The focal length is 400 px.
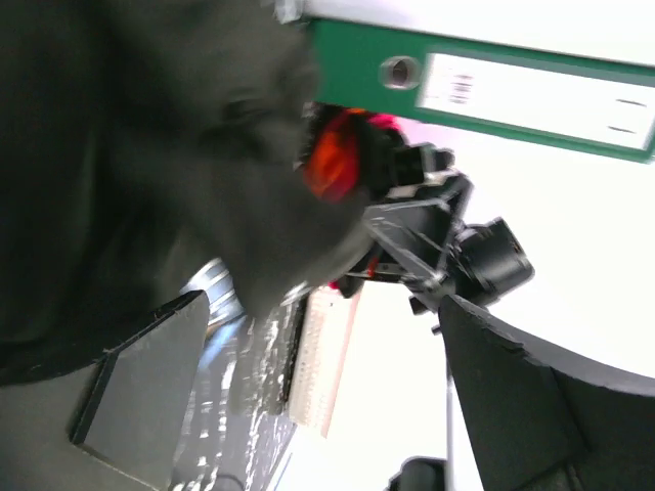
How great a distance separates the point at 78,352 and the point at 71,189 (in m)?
0.096

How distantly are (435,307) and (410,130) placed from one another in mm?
439

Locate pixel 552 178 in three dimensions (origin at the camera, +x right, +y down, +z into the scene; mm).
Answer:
(394, -125, 698)

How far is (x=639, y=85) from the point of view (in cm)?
32.1

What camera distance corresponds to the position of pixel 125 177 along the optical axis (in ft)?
0.546

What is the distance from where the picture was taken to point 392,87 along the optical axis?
36.7cm

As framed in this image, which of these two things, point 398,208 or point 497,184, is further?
point 497,184

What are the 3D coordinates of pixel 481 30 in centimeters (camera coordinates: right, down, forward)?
(12.7, -18.3, 32.9)

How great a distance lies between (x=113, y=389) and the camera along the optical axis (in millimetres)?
80

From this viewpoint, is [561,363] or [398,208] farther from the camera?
[398,208]

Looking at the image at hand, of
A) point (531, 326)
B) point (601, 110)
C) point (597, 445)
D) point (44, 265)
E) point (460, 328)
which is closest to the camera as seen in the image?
point (597, 445)

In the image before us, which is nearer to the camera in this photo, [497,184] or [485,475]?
[485,475]

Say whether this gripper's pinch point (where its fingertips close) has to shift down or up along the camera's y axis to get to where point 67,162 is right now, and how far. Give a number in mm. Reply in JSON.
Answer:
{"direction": "up", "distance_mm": 52}

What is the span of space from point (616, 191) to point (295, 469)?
915 mm

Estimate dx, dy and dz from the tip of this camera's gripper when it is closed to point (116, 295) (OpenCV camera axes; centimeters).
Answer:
(-9.3, 0.1, 2.8)

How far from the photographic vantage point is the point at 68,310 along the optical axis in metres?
0.164

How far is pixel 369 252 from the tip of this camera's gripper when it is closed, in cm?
22.9

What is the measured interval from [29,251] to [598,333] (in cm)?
86.5

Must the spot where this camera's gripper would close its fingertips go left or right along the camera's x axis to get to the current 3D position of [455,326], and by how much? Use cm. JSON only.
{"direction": "right", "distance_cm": 4.1}

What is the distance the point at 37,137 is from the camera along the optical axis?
13.6 cm

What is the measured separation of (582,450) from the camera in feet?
0.203

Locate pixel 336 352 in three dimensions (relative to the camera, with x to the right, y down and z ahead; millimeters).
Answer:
(11, 158, 612)

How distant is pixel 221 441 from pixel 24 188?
0.353 metres

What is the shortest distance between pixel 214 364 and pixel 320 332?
0.963ft

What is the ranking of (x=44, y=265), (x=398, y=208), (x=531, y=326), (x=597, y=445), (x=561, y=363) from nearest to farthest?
1. (x=597, y=445)
2. (x=561, y=363)
3. (x=44, y=265)
4. (x=398, y=208)
5. (x=531, y=326)

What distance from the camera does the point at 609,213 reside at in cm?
68.9

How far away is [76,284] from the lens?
0.167 meters
